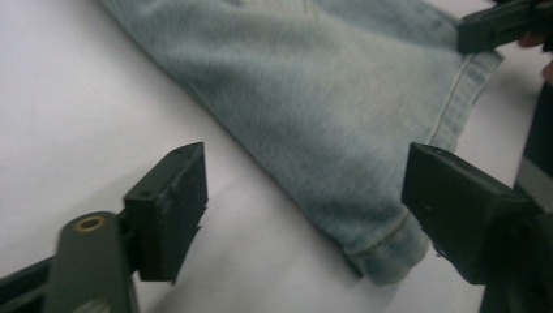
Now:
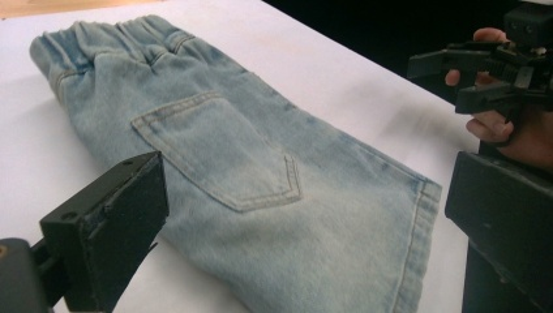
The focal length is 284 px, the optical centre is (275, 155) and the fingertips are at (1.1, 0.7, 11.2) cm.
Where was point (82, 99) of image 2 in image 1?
out of view
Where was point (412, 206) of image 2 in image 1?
[456, 70]
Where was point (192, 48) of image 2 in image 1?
out of view
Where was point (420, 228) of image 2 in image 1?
[460, 93]
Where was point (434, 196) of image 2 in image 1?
[487, 65]
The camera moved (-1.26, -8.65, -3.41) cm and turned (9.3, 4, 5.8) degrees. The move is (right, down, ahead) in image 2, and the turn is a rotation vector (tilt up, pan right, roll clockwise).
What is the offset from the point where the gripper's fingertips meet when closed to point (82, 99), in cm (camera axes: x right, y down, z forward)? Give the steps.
Match in image 1: out of view, so can't triangulate
Depth ≈ 19.9 cm
Right of the camera ≈ -13.7 cm
Down from the camera ≈ -4.0 cm
From the fingertips = (right, down, depth) − fingertips = (-13.7, -4.0, 19.9) − (1.1, 0.7, 11.2) = (-14.8, -4.7, 8.7) cm
Between the fingers? no
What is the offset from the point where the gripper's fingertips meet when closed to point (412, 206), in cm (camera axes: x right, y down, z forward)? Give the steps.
Match in image 1: (456, 70)
Lens distortion: small
Corrected for the turn = (456, 70) rotated by (-9.3, -4, -5.8) degrees = (417, 105)
Parallax in y = 105 − 206 = -101 px
Pixels from centre = 105 − 155 = -50 px
Depth = (focal length × move down − pixels from centre × move ahead) / parallax = (284 × (-8.65) − (-50) × (-3.41)) / (-101) = (-2456.6 − 170.5) / (-101) = -2627.1 / (-101) = 26.0 cm
Right of the camera ≈ 12.7 cm
Down from the camera ≈ 4.7 cm
From the fingertips = (right, down, depth) − fingertips = (12.7, 4.7, 26.0) − (1.1, 0.7, 11.2) = (11.6, 4.0, 14.8) cm
Between the fingers? no
